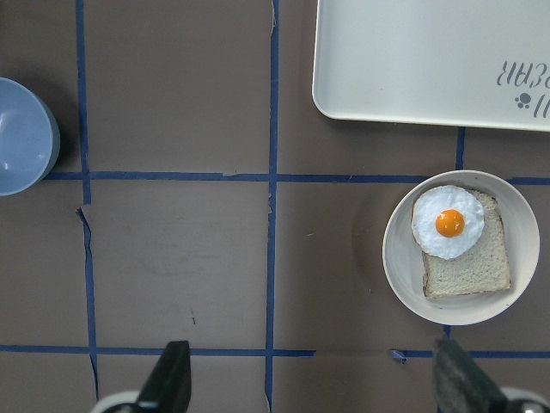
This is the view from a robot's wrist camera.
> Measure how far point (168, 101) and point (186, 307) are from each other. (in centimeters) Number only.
27.0
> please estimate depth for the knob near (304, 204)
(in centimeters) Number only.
No knob in view.
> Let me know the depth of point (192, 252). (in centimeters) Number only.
52.7
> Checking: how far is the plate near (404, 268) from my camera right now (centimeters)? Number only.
52.4
